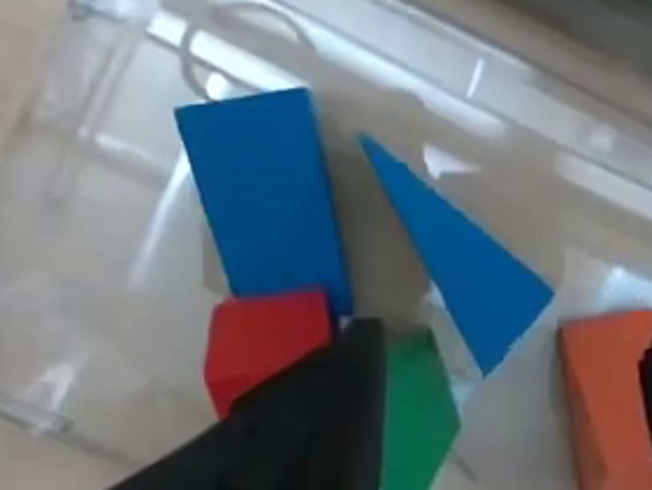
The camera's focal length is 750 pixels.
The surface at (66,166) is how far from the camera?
The estimated depth of the surface at (66,166) from the camera is 20.9 cm.

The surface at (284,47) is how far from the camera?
The estimated depth of the surface at (284,47) from the camera is 20.3 cm.

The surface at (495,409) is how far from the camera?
The estimated depth of the surface at (495,409) from the camera is 21.6 cm.

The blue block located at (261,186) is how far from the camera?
The estimated depth of the blue block located at (261,186) from the camera is 18.4 cm.

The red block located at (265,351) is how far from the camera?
The estimated depth of the red block located at (265,351) from the camera is 18.8 cm.

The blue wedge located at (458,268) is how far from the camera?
The estimated depth of the blue wedge located at (458,268) from the camera is 17.8 cm.

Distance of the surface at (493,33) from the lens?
Along the camera's viewing axis, the surface at (493,33) is 20.0 cm out.

